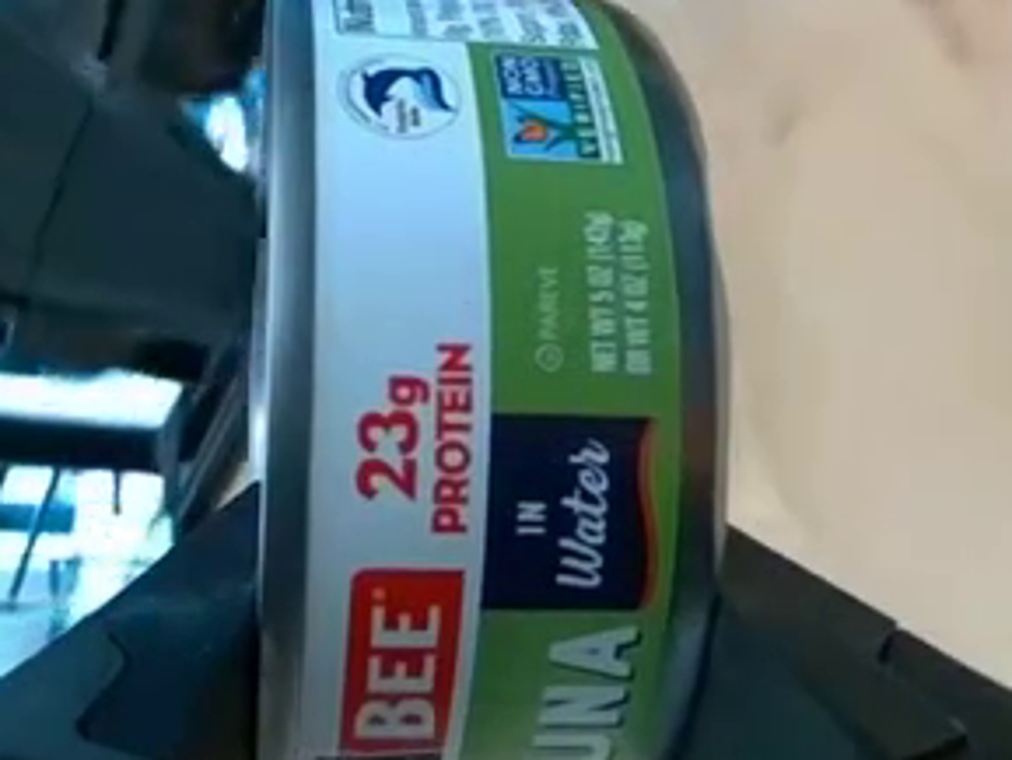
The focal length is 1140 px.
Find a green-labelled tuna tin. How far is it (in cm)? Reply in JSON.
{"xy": [509, 411], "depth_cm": 8.1}
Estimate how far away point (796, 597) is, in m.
0.08
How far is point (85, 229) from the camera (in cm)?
16.4
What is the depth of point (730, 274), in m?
0.31
